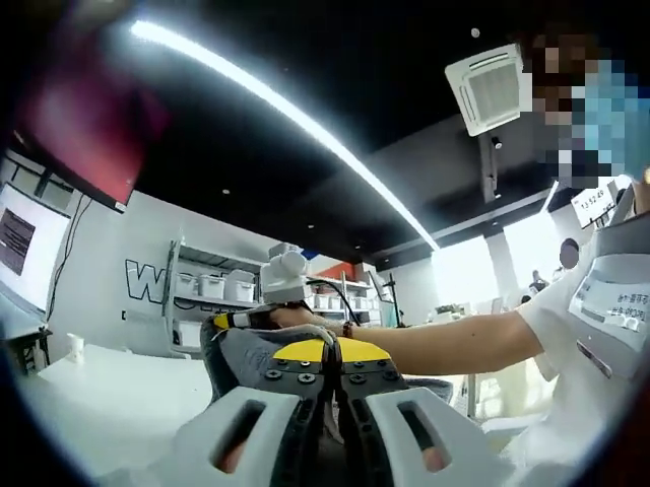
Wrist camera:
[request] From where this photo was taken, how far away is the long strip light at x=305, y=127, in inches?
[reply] around 67.7 inches
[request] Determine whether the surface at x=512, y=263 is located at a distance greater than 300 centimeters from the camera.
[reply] yes
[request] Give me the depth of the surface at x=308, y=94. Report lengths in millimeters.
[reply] around 1969 millimeters
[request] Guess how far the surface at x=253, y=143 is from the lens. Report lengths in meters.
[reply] around 2.358 meters
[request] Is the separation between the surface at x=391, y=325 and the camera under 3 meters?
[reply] yes
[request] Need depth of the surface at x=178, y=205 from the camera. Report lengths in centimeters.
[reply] around 257.9 centimeters
